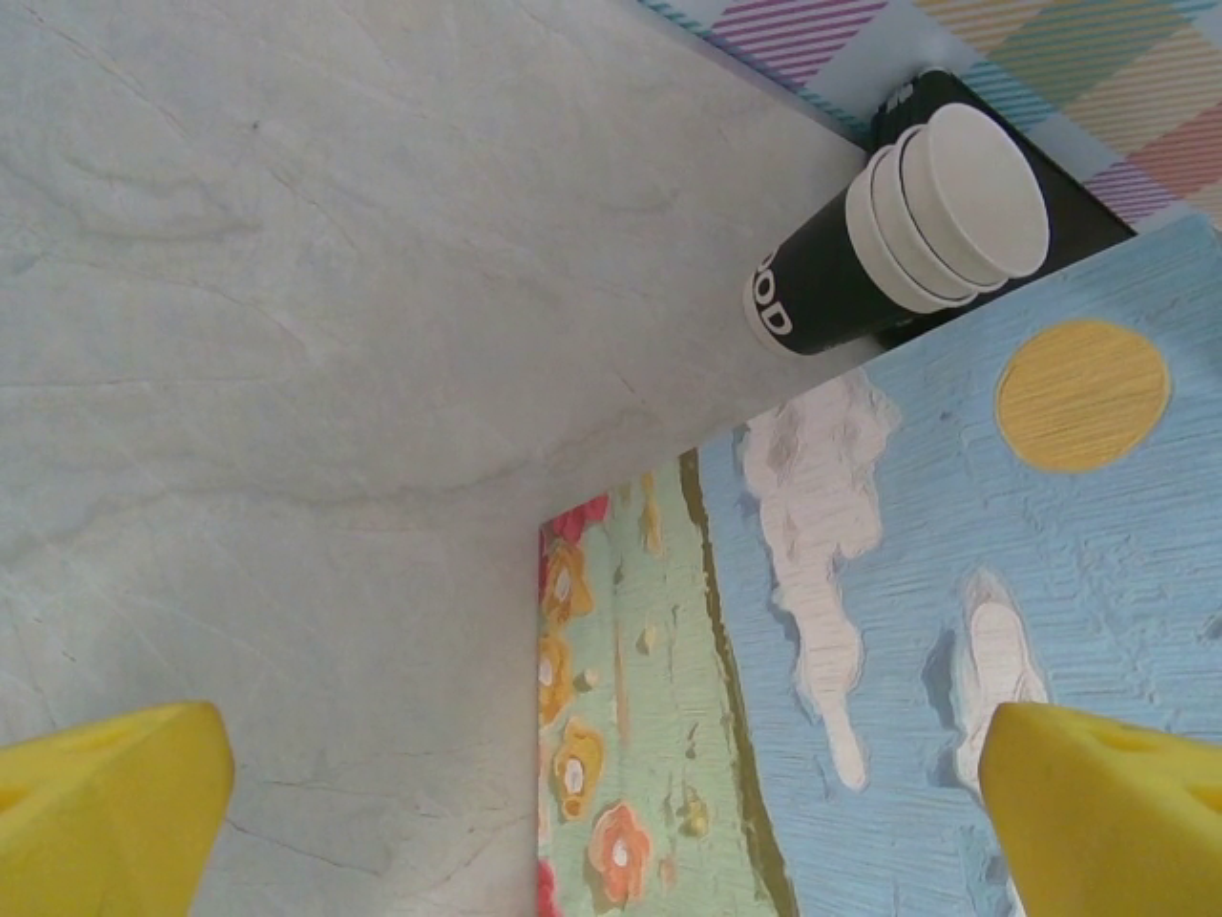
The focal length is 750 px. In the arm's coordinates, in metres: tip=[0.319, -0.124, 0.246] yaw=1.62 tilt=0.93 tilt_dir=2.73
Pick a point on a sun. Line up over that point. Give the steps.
Sun: at (1083, 392)
Going straight down, the gripper lands at: (289, 739)
Error right in the picture: about 0.099 m
Error up in the picture: about 0.063 m
Picture right, in the arm's axes = (cos(yaw), sin(yaw)) = (cos(1.62), sin(1.62)) = (-0.049, 0.999)
Picture up, in the arm's axes = (-sin(yaw), cos(yaw)) = (-0.999, -0.049)
Move = error right * picture right + error up * picture up = 0.099 * (-0.049, 0.999) + 0.063 * (-0.999, -0.049) = (-0.068, 0.096) m
Goal = tip + move = (0.319, -0.124) + (-0.068, 0.096) = (0.251, -0.028) m
Distance to move = sqrt((-0.068)^2 + 0.096^2) = 0.118 m
Already lined up (within 0.02 m)? 0.118 >= 0.02, so no
